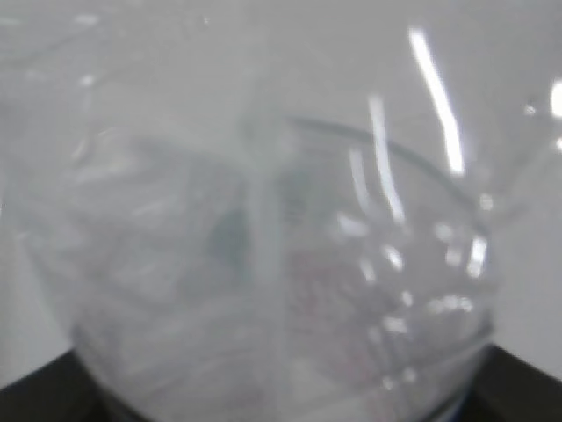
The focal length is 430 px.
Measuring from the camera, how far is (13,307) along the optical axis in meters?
0.356

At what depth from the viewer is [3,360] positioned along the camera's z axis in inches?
13.49

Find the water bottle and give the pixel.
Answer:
(263, 265)

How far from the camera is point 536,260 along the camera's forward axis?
11.85 inches
